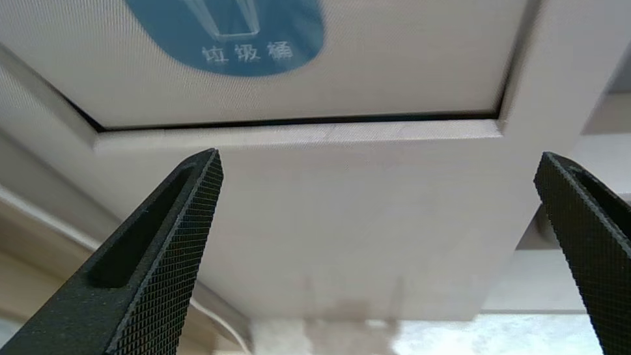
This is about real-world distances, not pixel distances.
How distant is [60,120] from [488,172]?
287 mm

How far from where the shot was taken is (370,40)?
217 millimetres

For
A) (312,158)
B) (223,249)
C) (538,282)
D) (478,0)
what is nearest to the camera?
(478,0)

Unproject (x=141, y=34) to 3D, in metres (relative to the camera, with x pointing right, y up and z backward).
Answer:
(-0.087, 0.071, -0.219)

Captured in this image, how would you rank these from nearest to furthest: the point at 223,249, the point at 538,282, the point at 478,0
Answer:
1. the point at 478,0
2. the point at 223,249
3. the point at 538,282

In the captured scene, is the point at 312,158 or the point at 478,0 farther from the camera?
the point at 312,158

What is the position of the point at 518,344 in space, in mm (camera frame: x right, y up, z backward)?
(325, -270, -660)

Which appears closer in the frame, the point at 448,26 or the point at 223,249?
the point at 448,26

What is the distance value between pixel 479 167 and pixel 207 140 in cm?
18.9

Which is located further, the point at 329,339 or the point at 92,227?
the point at 329,339

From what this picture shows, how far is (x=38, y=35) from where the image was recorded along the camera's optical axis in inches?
8.70

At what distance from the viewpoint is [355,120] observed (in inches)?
10.87

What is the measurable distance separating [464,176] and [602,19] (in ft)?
0.450

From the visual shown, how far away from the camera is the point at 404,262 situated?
0.449 meters

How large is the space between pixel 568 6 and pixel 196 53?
18.3cm

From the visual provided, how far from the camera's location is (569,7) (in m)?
0.185

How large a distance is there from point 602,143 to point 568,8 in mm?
248

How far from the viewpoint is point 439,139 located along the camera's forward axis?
272 mm

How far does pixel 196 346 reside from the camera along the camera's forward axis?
63.3cm

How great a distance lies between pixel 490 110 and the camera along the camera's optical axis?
0.855 ft

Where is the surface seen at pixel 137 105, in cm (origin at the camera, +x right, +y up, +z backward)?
(-10.9, 4.4, -26.8)

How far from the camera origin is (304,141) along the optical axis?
0.931ft

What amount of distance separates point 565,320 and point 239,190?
2.013ft
